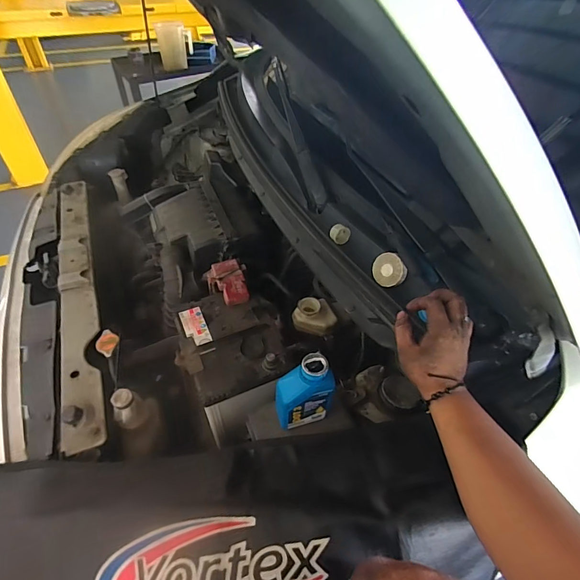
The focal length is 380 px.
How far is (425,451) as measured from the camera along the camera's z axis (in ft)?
1.569

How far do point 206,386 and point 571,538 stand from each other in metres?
0.491

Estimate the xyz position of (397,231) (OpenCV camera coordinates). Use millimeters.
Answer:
(183, -99, 638)

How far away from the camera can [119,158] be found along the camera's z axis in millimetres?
1241

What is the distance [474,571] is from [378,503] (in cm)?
21.8

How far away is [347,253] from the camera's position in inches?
26.18

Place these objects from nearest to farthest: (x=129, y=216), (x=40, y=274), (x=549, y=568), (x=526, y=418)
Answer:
(x=549, y=568)
(x=526, y=418)
(x=40, y=274)
(x=129, y=216)

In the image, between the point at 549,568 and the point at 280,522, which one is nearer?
the point at 549,568

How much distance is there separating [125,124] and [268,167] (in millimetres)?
657

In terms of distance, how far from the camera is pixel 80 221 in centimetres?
100.5

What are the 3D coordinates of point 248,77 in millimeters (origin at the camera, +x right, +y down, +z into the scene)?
(-132, -671, 1187)

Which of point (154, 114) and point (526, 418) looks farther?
point (154, 114)

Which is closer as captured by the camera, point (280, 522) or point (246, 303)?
point (280, 522)

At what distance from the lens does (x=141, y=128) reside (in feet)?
4.216

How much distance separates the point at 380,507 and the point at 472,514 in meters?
0.098

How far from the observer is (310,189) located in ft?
2.616

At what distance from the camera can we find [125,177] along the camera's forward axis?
1.229 meters

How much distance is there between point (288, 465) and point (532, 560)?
285 mm

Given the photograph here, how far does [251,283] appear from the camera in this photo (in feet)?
3.132

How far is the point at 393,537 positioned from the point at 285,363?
11.67 inches

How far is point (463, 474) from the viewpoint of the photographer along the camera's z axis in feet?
1.356

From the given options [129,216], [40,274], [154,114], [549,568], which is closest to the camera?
[549,568]

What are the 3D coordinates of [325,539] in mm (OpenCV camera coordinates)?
(40, 282, 424)
